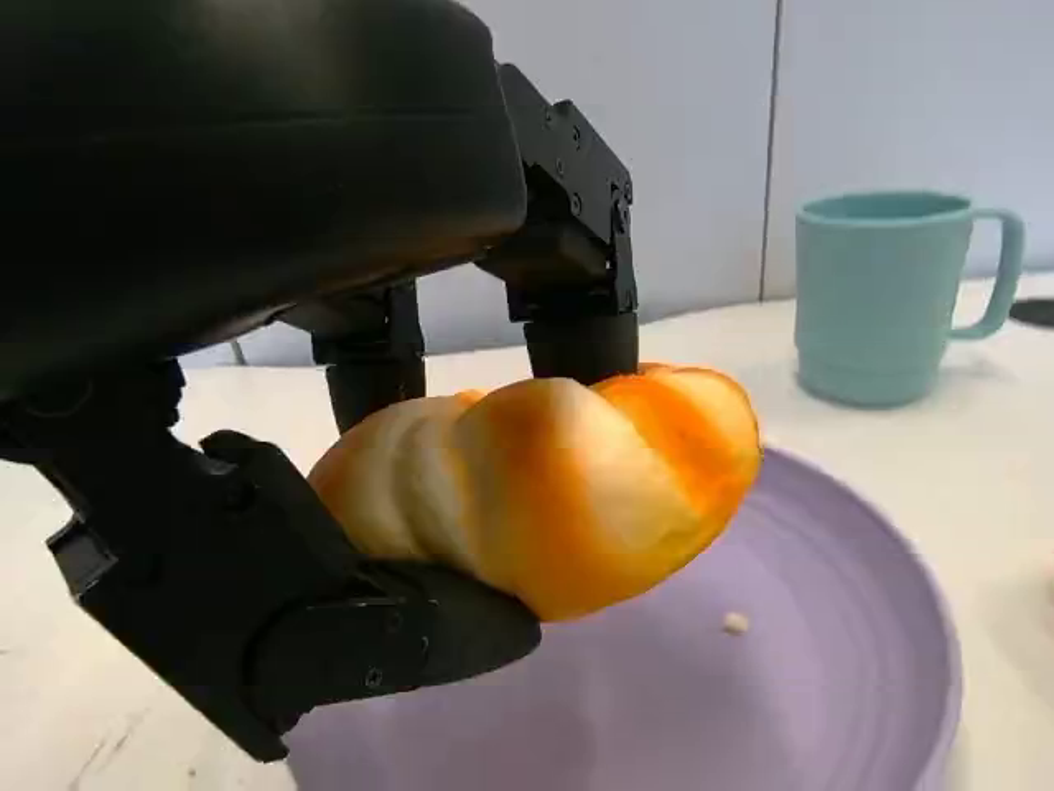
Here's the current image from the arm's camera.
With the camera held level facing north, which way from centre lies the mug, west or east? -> East
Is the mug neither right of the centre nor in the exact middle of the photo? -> No
